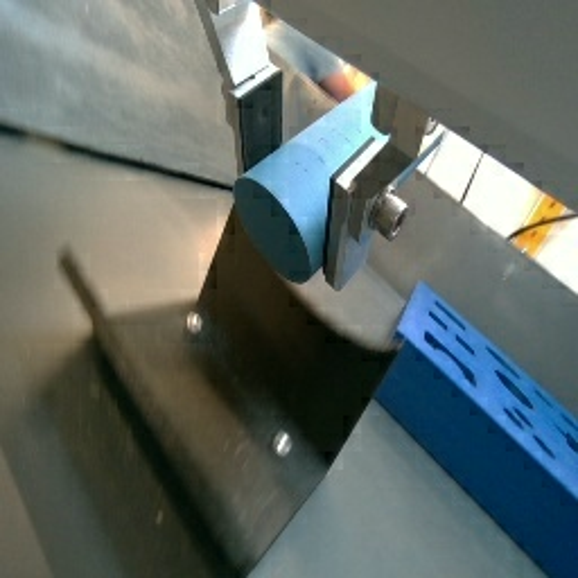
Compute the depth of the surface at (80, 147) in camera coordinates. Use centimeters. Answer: 30.8 centimeters.
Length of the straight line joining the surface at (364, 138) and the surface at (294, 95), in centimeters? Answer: 56.9 centimeters.
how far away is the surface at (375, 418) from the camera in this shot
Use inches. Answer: 10.9 inches.
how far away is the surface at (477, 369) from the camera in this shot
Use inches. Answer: 13.1 inches.
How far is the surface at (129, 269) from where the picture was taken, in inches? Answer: 9.2 inches.
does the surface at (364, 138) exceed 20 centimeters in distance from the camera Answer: No.
